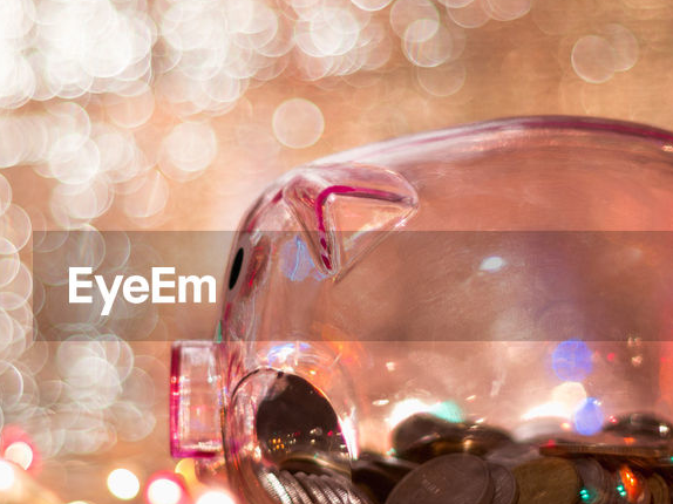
> What does the piggy bank ear near <347, 211> measure across?
~2.3 cm
> How long is the coin near <610, 448> at its longest point?
~2.4 cm
> What is the distance between the camera and the piggy bank ear near <347, 211>?
~32.4 cm
